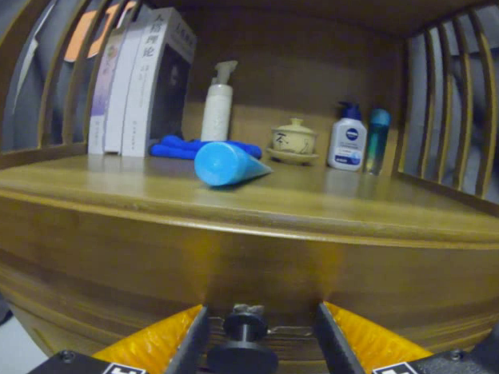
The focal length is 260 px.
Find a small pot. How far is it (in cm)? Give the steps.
Location: (292, 141)
Opposite edges: (272, 132), (315, 138)
Apparent span = sqrt((315 - 272)**2 + (138 - 132)**2) = 43 px
Real span ~ 6.6 cm
Distance from the camera = focal length * real span / apparent span = 260 * 6.6 / 43 = 39.9 cm
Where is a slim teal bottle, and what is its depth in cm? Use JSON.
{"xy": [381, 117], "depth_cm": 40.8}
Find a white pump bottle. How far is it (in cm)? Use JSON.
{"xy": [221, 93], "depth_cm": 37.9}
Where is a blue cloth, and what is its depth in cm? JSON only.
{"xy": [171, 149], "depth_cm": 31.3}
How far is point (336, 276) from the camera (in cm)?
12.9
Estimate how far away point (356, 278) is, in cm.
13.0
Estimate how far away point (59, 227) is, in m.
0.12
